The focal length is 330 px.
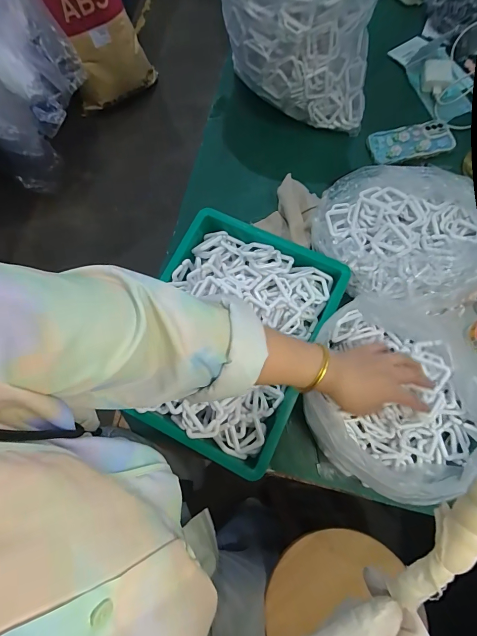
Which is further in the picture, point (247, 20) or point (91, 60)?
point (91, 60)

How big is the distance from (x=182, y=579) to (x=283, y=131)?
30.40 inches

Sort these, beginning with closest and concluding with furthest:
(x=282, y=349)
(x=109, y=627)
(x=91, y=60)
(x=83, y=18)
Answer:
(x=109, y=627), (x=282, y=349), (x=83, y=18), (x=91, y=60)

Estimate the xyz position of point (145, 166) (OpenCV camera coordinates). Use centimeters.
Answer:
(-45.8, -74.6, 164.6)

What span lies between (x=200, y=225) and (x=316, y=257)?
199 mm

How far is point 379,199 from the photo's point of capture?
0.550 meters

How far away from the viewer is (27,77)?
1235 mm

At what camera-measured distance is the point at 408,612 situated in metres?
0.210

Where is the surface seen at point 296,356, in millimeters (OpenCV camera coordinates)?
(62, 41, 360)

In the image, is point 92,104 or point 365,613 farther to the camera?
point 92,104

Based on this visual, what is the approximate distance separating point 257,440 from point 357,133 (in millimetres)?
639

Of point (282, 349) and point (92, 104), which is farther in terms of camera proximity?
point (92, 104)

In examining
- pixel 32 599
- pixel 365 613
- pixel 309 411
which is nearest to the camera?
pixel 32 599

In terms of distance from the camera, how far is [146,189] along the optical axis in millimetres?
1690

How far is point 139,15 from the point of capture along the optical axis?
2.032 m

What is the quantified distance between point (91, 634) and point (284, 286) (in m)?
0.431

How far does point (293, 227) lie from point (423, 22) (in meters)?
0.679

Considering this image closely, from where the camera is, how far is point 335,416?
464mm

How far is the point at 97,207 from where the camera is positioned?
167.9cm

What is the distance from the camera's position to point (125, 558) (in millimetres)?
188

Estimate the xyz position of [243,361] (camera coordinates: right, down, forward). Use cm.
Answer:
(0.4, 4.1, 30.8)

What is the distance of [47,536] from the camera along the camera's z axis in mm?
160

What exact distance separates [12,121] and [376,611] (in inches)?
70.30
